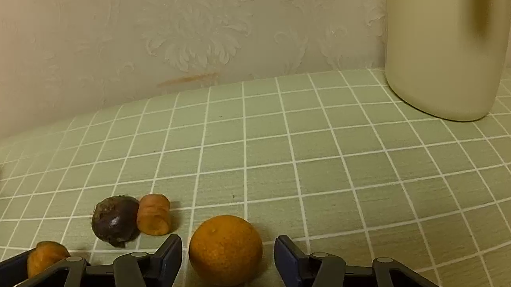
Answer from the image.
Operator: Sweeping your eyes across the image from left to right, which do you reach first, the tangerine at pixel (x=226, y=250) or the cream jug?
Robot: The tangerine.
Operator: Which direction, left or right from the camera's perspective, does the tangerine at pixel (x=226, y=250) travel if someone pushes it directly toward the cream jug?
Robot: Right.
